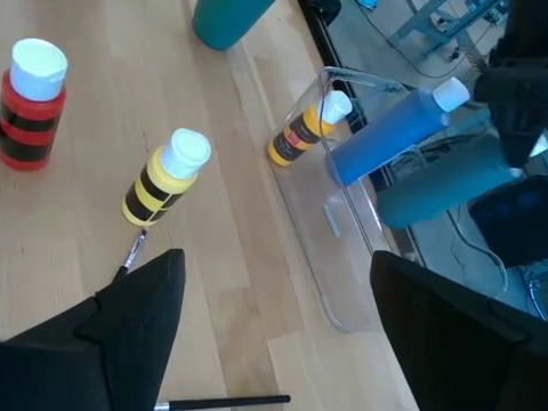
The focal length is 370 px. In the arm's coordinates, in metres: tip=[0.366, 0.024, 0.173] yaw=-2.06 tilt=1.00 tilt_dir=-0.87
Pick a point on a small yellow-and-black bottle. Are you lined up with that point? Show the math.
Small yellow-and-black bottle: at (306, 130)
Where the gripper would land if it went straight down: (120, 354)
Offset right in the picture ≈ 0.133 m
Offset up in the picture ≈ 0.212 m
Picture right, in the arm's axes = (cos(yaw), sin(yaw)) = (cos(-2.06), sin(-2.06)) = (-0.470, -0.883)
Picture up, in the arm's axes = (-sin(yaw), cos(yaw)) = (0.883, -0.470)
Move = offset right · picture right + offset up · picture up = 0.133 · (-0.470, -0.883) + 0.212 · (0.883, -0.470) = (0.125, -0.217) m
Target = tip + move = (0.366, 0.024) + (0.125, -0.217) = (0.491, -0.193) m
Length of the move = √(0.125² + (-0.217)²) = 0.250 m
Lined up (within 0.02 m)? 0.250 ≥ 0.02, so no
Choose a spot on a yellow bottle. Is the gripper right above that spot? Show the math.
Yellow bottle: at (167, 177)
Where the gripper would land if it went straight down: (120, 354)
Offset right in the picture ≈ -0.005 m, ignoring height (the point only appears right of the landing spot because of the viewpoint)
Offset up in the picture ≈ 0.098 m
Picture right, in the arm's axes = (cos(yaw), sin(yaw)) = (cos(-2.06), sin(-2.06)) = (-0.470, -0.883)
Picture up, in the arm's axes = (-sin(yaw), cos(yaw)) = (0.883, -0.470)
Move = offset right · picture right + offset up · picture up = -0.005 · (-0.470, -0.883) + 0.098 · (0.883, -0.470) = (0.089, -0.042) m
Target = tip + move = (0.366, 0.024) + (0.089, -0.042) = (0.455, -0.018) m
Length of the move = √(0.089² + (-0.042)²) = 0.098 m
Lined up (within 0.02 m)? 0.098 ≥ 0.02, so no
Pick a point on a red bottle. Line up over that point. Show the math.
Red bottle: at (33, 103)
Where the gripper would land if it went straight down: (120, 354)
Offset right in the picture ≈ -0.090 m
Offset up in the picture ≈ 0.118 m
Picture right, in the arm's axes = (cos(yaw), sin(yaw)) = (cos(-2.06), sin(-2.06)) = (-0.470, -0.883)
Picture up, in the arm's axes = (-sin(yaw), cos(yaw)) = (0.883, -0.470)
Move = offset right · picture right + offset up · picture up = -0.090 · (-0.470, -0.883) + 0.118 · (0.883, -0.470) = (0.146, 0.024) m
Target = tip + move = (0.366, 0.024) + (0.146, 0.024) = (0.512, 0.048) m
Length of the move = √(0.146² + 0.024²) = 0.148 m
Lined up already (within 0.02 m)? 0.148 ≥ 0.02, so no
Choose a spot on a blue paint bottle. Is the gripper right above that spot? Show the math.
Blue paint bottle: at (394, 129)
Where the gripper would land if it went straight down: (120, 354)
Offset right in the picture ≈ 0.226 m
Offset up in the picture ≈ 0.230 m
Picture right, in the arm's axes = (cos(yaw), sin(yaw)) = (cos(-2.06), sin(-2.06)) = (-0.470, -0.883)
Picture up, in the arm's axes = (-sin(yaw), cos(yaw)) = (0.883, -0.470)
Move = offset right · picture right + offset up · picture up = 0.226 · (-0.470, -0.883) + 0.230 · (0.883, -0.470) = (0.097, -0.308) m
Target = tip + move = (0.366, 0.024) + (0.097, -0.308) = (0.463, -0.284) m
Length of the move = √(0.097² + (-0.308)²) = 0.323 m
Lined up (within 0.02 m)? 0.323 ≥ 0.02, so no
